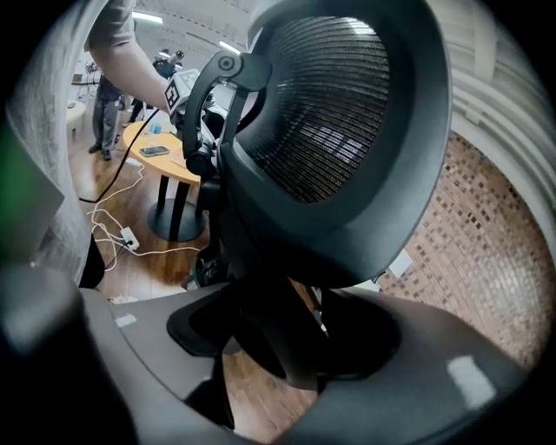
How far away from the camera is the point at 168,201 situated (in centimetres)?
111.8

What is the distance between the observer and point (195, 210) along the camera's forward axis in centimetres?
129.0

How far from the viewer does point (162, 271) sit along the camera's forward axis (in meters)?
0.720

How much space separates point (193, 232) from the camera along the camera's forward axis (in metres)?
1.104

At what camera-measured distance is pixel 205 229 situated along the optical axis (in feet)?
4.055

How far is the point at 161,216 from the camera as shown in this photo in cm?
96.3

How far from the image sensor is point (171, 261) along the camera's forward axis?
81.7 centimetres

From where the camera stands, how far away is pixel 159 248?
0.810m

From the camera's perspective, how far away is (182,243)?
972mm
